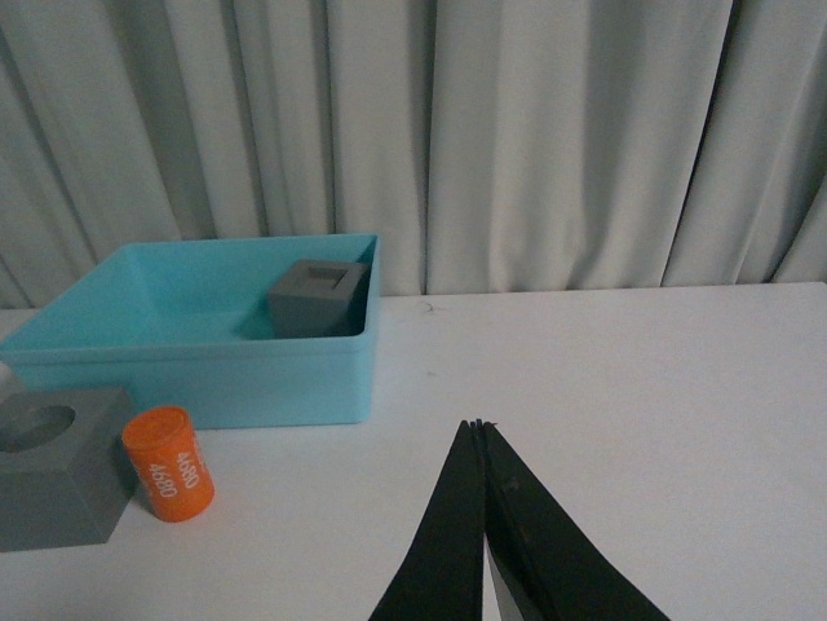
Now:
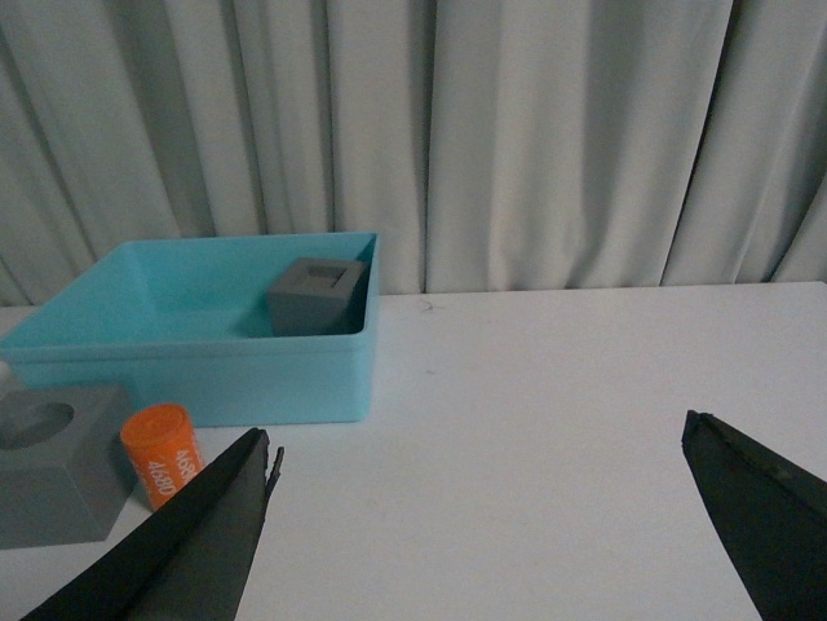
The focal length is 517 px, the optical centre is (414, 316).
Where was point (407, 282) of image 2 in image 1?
[408, 284]
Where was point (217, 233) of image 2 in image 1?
[218, 234]
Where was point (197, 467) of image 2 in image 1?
[198, 470]
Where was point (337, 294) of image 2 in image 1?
[338, 296]
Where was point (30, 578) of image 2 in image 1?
[32, 581]
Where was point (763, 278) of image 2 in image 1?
[763, 279]
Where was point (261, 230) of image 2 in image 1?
[262, 232]
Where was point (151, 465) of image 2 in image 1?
[152, 467]
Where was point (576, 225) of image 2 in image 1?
[577, 226]
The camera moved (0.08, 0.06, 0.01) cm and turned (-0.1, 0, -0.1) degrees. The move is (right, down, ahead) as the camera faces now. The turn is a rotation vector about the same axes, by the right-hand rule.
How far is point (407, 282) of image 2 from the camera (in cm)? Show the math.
In image 1: (408, 284)
Lens distortion: small
Without the rotation = (408, 284) rotated by (0.1, 0, 0.1) degrees = (408, 283)
Disparity in x = 408 - 407 = 1 px, too small to triangulate
Depth by eye ≈ 69.1 cm
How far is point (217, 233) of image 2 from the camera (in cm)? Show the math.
In image 1: (218, 234)
Lens distortion: small
Without the rotation = (218, 234) rotated by (0.1, 0, 0.1) degrees = (218, 233)
Disparity in x = 218 - 217 = 1 px, too small to triangulate
Depth by eye ≈ 63.6 cm
